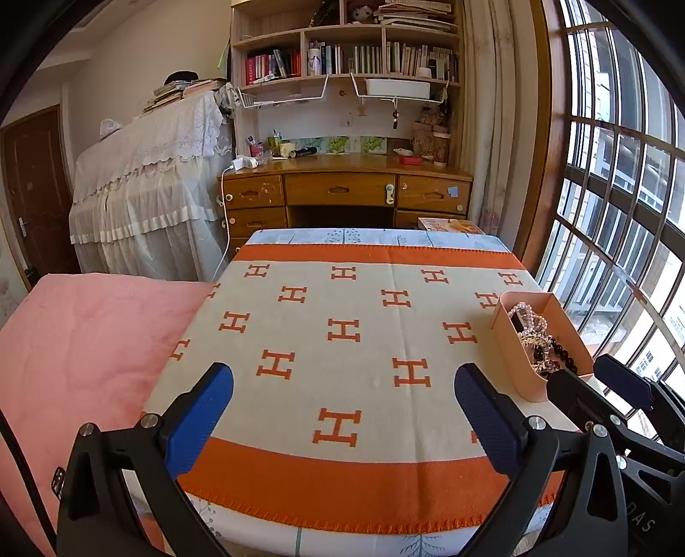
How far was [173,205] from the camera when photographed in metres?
1.078

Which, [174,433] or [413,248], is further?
[413,248]

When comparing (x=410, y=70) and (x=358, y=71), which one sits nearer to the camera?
(x=410, y=70)

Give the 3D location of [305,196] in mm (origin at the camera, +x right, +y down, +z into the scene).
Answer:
(-156, -423, 1121)

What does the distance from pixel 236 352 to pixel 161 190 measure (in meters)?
1.198

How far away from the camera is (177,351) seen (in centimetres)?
34.1

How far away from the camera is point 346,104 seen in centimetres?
127.2

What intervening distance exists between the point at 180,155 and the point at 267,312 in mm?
1188

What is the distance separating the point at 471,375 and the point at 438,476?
0.189 meters

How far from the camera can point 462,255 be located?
1.780 ft

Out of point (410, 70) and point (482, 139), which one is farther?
point (410, 70)

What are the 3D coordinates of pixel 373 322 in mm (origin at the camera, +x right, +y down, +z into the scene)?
(48, 46, 387)

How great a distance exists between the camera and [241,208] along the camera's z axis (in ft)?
3.840

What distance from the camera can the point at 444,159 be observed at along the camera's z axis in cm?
111.8

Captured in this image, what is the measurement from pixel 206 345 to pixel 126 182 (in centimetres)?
146.5

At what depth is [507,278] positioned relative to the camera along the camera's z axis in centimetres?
46.9

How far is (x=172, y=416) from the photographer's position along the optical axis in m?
0.067
